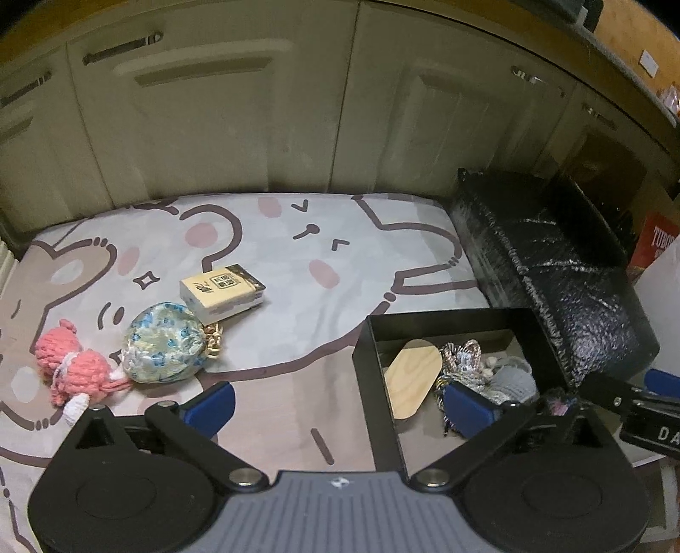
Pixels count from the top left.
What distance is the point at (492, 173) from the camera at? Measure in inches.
About 16 inches
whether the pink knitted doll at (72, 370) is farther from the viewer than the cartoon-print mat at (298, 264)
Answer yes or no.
No
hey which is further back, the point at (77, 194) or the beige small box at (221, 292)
The point at (77, 194)
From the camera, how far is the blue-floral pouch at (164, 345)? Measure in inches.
About 10 inches
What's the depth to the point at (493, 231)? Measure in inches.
About 14 inches
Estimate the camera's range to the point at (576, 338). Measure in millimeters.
About 274 millimeters
